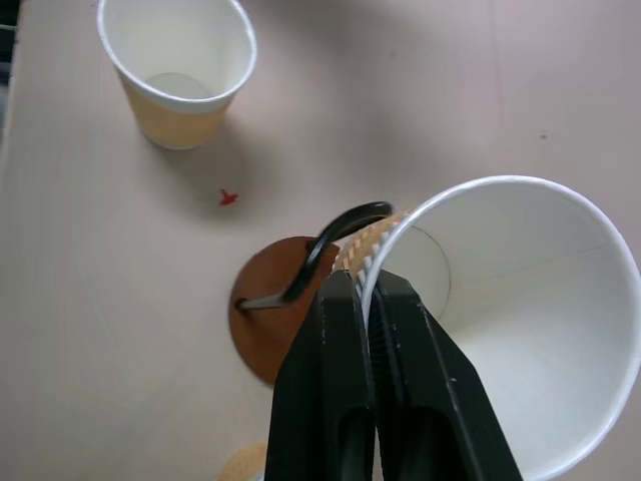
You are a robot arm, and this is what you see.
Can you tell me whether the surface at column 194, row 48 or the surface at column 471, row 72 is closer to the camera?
surface at column 194, row 48
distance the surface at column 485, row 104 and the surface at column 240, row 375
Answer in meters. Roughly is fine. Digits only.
0.34
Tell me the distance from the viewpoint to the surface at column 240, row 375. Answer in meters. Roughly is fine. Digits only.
0.26
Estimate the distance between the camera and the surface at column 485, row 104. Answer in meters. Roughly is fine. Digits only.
0.39
